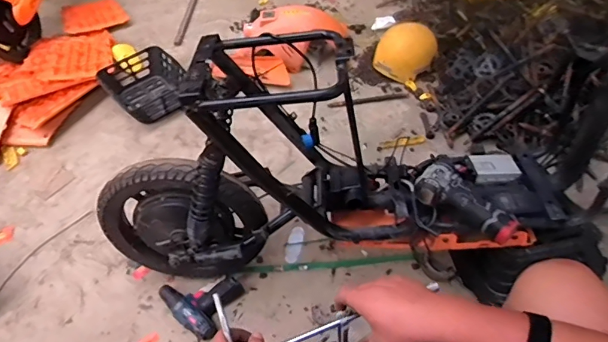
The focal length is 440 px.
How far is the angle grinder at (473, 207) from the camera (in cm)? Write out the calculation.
Edges: (423, 172), (506, 241)
Real size ≈ 21.5 cm
Apparent size = √((506 - 423)² + (241 - 172)²) = 108 px
Distance from the camera = focal length × real size / apparent size = 440 × 21.5 / 108 = 87.6 cm
